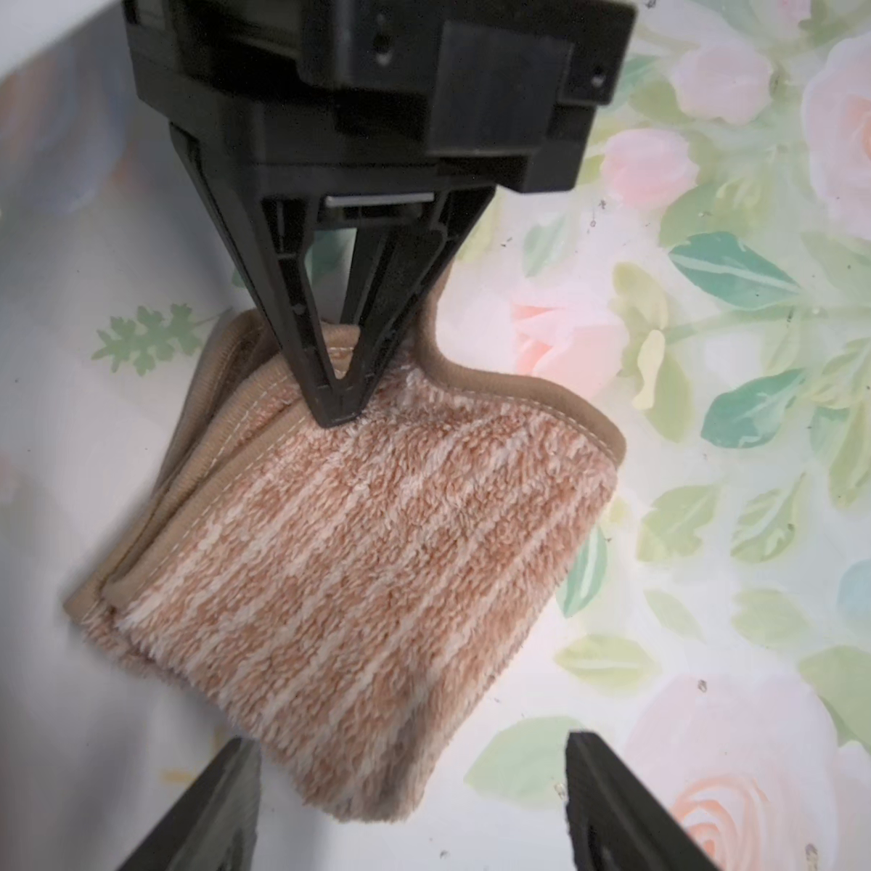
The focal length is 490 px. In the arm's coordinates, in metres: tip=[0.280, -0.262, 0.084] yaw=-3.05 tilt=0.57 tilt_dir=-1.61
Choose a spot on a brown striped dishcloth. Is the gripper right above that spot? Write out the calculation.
Brown striped dishcloth: at (334, 573)
Going straight down, the gripper lands at: (403, 645)
Error right in the image ≈ -0.022 m
Error up in the image ≈ 0.021 m
Image right, in the arm's axes = (cos(yaw), sin(yaw)) = (cos(-3.05), sin(-3.05)) = (-0.996, -0.091)
Image up, in the arm's axes = (-sin(yaw), cos(yaw)) = (0.091, -0.996)
Move = error right × image right + error up × image up = -0.022 × (-0.996, -0.091) + 0.021 × (0.091, -0.996) = (0.024, -0.019) m
Target = tip + move = (0.280, -0.262) + (0.024, -0.019) = (0.304, -0.281) m
Length of the move = √(0.024² + (-0.019)²) = 0.031 m
Lined up (within 0.02 m)? 0.031 ≥ 0.02, so no
